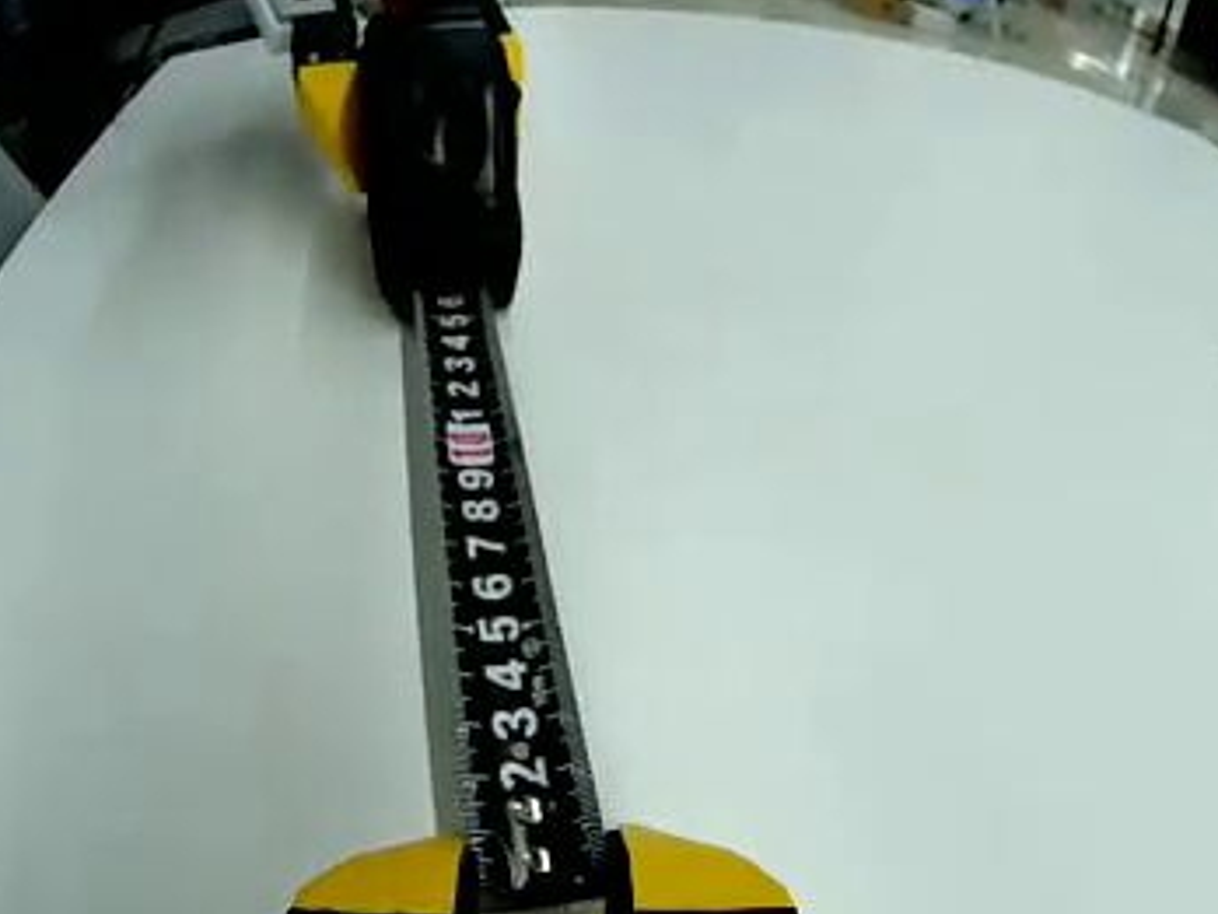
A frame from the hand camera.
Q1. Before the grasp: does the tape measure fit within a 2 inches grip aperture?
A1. yes

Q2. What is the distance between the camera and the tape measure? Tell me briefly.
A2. About 5.2 inches from the camera.

